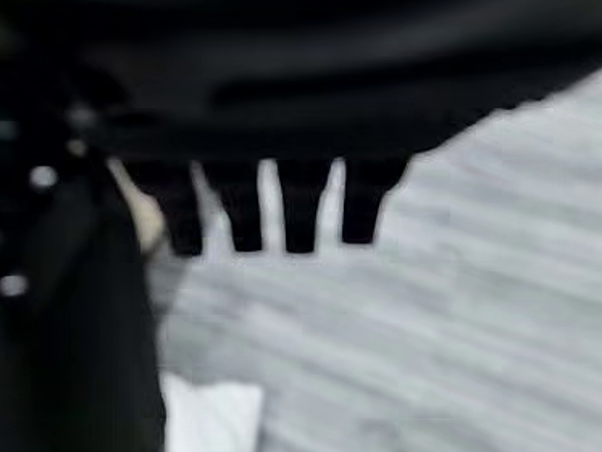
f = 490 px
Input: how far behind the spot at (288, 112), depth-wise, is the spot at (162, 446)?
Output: 3.6 cm
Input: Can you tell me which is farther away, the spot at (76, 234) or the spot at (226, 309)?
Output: the spot at (226, 309)
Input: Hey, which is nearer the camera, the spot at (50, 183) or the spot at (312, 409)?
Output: the spot at (50, 183)
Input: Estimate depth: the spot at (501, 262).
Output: 65.7 cm
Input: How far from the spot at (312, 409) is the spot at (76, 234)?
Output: 58.9 cm
